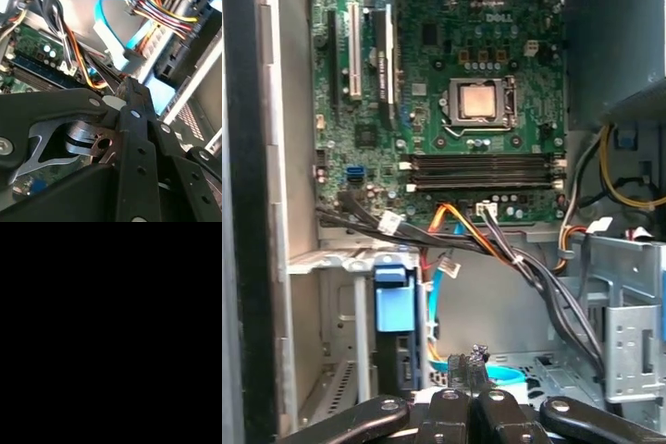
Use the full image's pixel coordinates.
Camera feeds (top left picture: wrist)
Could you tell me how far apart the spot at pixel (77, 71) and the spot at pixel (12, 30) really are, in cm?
9.6
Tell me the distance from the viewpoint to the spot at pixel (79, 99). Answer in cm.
11.2
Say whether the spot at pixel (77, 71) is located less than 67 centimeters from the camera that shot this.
Yes.
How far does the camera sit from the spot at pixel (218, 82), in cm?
32.3
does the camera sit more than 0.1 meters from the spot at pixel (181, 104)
Yes.
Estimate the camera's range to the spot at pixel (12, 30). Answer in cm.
34.4
